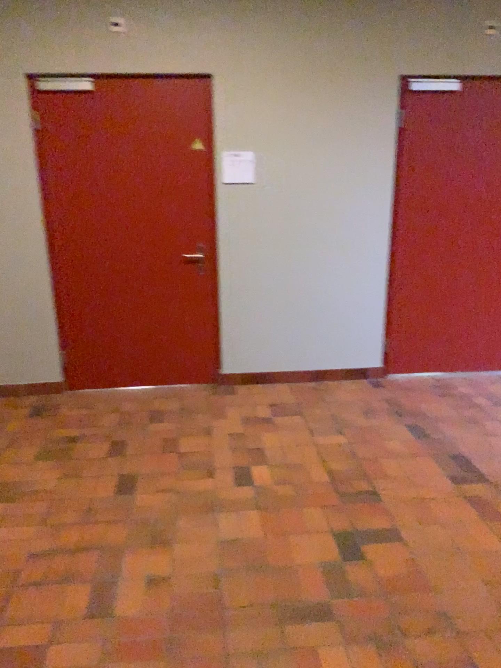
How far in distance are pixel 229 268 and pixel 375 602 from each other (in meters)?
2.51

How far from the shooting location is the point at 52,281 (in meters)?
3.92

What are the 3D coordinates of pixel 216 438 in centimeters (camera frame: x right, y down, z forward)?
(-20, 68, 341)

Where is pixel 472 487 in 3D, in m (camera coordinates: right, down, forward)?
(1.14, 0.83, 2.85)

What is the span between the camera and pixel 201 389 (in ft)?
13.7

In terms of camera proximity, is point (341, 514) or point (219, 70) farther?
point (219, 70)

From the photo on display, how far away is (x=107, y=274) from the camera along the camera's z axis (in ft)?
13.0

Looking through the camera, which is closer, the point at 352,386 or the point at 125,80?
the point at 125,80

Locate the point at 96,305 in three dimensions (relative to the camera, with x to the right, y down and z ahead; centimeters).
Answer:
(-111, -15, 402)

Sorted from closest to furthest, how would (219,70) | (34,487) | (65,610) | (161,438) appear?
(65,610) → (34,487) → (161,438) → (219,70)

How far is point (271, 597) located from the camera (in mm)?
2127

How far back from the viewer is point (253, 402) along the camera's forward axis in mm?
3930

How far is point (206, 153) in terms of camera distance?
3809 millimetres

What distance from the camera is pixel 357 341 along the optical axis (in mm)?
4277

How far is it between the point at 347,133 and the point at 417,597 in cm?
293

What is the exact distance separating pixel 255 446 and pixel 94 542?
114cm

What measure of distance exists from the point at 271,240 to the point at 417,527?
2210 mm

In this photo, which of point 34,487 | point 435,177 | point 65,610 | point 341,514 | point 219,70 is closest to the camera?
point 65,610

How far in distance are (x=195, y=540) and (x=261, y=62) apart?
295cm

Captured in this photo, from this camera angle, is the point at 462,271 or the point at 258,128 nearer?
the point at 258,128

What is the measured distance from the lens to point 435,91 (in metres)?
3.84

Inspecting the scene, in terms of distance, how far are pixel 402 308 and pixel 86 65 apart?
2780 millimetres

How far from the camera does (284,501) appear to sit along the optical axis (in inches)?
108
